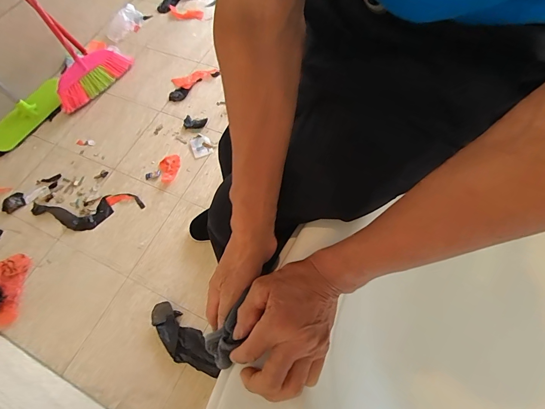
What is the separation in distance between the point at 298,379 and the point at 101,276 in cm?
82.8

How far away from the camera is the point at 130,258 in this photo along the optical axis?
961 mm

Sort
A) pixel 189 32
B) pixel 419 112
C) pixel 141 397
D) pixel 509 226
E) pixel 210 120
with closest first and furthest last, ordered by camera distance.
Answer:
1. pixel 509 226
2. pixel 419 112
3. pixel 141 397
4. pixel 210 120
5. pixel 189 32

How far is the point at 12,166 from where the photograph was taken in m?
1.11

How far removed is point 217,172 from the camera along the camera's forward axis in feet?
3.59

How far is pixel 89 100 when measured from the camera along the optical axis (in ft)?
4.26

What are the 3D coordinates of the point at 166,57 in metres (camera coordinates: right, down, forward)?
(-0.469, -0.647, 1.393)

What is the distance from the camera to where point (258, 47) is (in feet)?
0.91

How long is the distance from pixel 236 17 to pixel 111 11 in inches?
62.38

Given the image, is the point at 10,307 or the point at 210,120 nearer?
the point at 10,307

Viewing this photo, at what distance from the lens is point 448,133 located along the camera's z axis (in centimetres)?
32.6

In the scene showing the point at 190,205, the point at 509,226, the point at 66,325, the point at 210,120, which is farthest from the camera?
the point at 210,120

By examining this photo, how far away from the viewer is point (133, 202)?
1056mm

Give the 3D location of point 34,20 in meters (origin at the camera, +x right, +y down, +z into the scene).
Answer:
(-0.934, -0.721, 1.240)

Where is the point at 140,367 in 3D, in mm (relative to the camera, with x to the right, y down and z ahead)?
(-339, 418, 812)

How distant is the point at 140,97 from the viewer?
4.270ft

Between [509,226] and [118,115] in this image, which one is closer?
[509,226]

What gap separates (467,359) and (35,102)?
66.15 inches

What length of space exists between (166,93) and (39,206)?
62.8 centimetres

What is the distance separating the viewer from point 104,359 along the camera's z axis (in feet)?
2.68

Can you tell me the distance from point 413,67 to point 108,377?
93.3 cm

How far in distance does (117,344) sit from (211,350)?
2.013ft

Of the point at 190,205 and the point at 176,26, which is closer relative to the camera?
the point at 190,205
